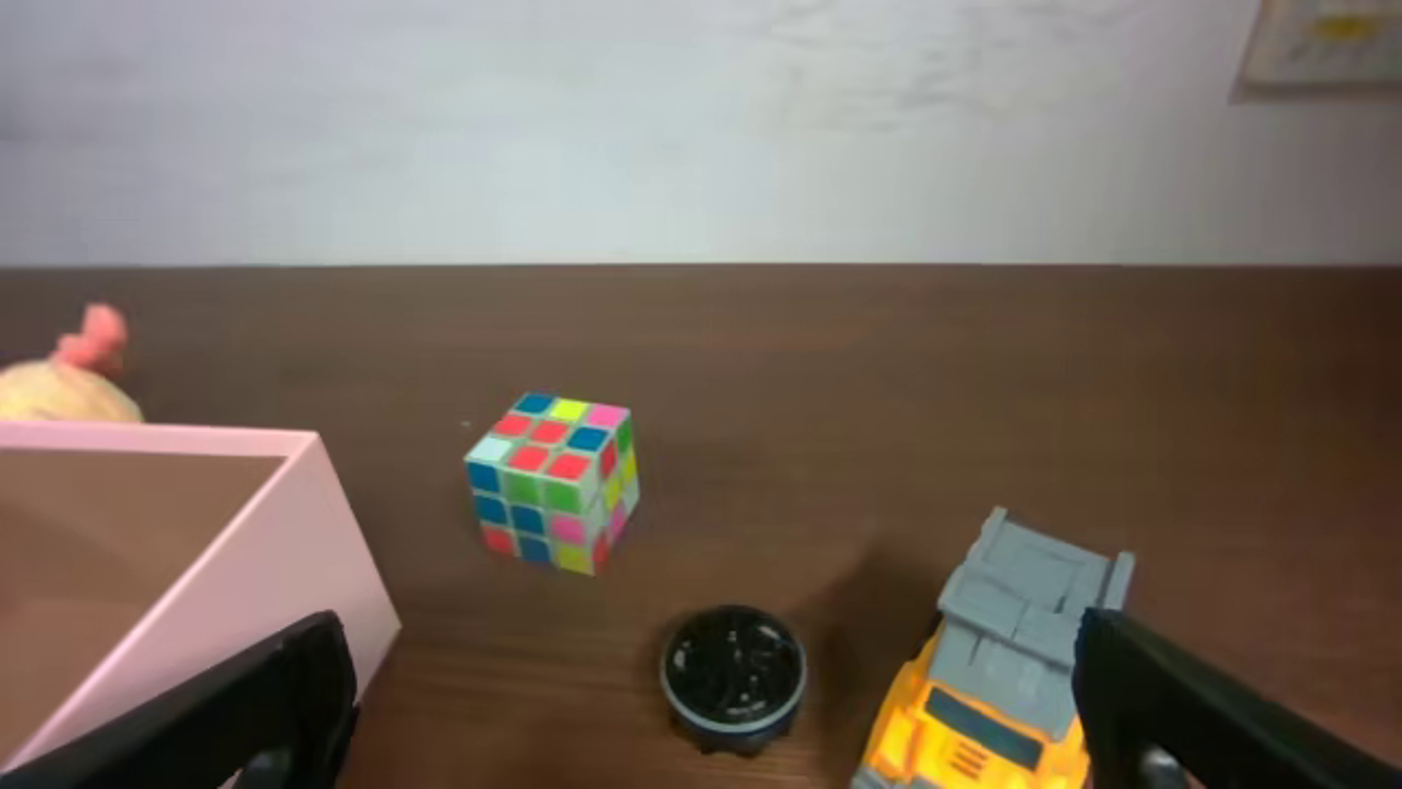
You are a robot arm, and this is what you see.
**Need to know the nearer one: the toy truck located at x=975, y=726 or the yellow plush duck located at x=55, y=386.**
The toy truck is closer to the camera.

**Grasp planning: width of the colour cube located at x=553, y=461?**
I'd put it at 8.4 cm.

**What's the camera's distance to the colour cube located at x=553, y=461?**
That's 30.4 cm.

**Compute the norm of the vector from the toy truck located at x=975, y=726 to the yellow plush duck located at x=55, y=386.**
Roughly 46.9 cm.

